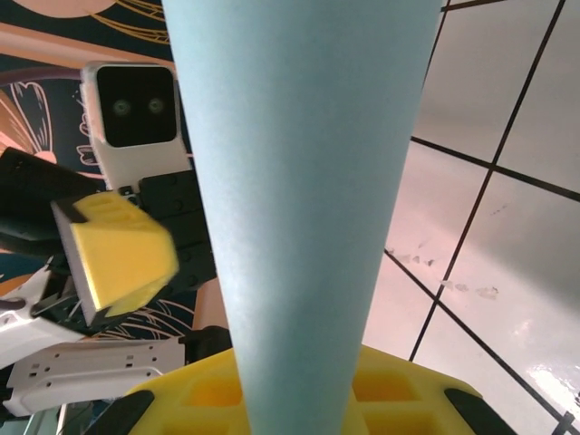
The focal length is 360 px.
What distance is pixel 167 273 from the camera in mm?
135

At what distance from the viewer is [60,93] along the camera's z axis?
0.578 m

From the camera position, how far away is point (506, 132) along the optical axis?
21.6 cm

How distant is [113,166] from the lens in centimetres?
19.9

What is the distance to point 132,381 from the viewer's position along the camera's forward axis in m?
0.434

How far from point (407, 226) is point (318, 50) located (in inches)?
10.99

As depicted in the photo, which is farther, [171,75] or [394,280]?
[394,280]

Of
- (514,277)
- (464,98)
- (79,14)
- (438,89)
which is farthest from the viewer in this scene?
(79,14)

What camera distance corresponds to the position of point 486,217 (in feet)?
0.736

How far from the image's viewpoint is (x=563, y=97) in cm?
18.5

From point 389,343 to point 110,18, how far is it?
0.621 m

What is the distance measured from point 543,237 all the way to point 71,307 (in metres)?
0.336

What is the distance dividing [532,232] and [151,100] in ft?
0.728

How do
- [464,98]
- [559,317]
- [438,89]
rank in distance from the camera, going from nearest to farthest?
[559,317] → [464,98] → [438,89]

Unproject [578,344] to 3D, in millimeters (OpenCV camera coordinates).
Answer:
(137, 59, 169)

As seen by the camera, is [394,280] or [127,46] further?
[127,46]

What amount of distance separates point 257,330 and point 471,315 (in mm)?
218

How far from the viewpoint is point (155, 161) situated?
8.21 inches

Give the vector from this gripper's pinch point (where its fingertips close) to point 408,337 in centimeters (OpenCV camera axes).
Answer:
(9.3, 5.9, 19.2)

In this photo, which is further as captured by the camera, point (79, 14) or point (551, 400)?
point (79, 14)

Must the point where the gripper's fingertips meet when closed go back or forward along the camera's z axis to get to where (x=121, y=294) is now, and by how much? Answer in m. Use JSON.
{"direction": "forward", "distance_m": 0.040}

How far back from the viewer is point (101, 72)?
179 millimetres

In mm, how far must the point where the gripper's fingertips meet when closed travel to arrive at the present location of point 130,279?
75

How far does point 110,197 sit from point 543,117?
0.751 feet

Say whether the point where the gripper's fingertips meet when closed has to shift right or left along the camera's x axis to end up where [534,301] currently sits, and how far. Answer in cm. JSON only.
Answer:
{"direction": "right", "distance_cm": 12.9}

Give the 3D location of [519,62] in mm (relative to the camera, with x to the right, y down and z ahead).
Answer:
(137, -94, 211)

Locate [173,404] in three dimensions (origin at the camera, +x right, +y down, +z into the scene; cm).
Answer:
(-2.0, 3.1, 6.1)
